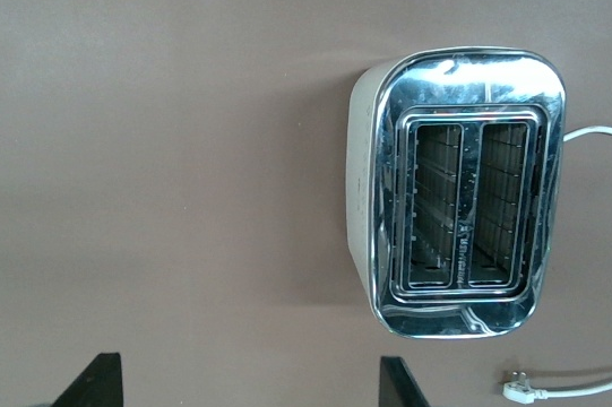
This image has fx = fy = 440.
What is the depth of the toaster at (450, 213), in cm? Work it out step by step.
Physical size ≈ 24.3 cm
Edge pixels: (443, 337), (460, 48)
Apparent size = √((460 - 443)² + (337 - 48)²) = 289 px
Depth = focal length × physical size / apparent size = 440 × 24.3 / 289 = 37.0 cm
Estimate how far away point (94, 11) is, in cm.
49.0
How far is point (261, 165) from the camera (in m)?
0.532
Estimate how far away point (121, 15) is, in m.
0.490
